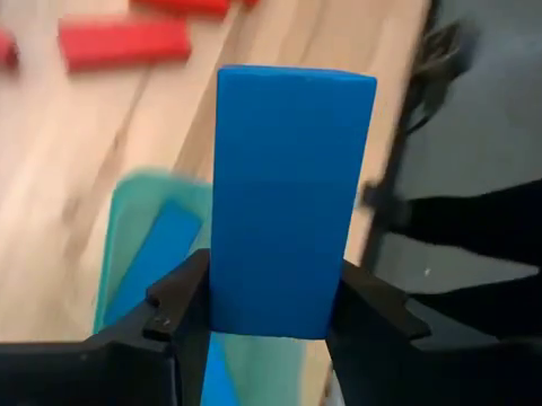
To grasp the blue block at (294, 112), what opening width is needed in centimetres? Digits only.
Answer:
3.0
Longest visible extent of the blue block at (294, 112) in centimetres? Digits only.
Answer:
6.1
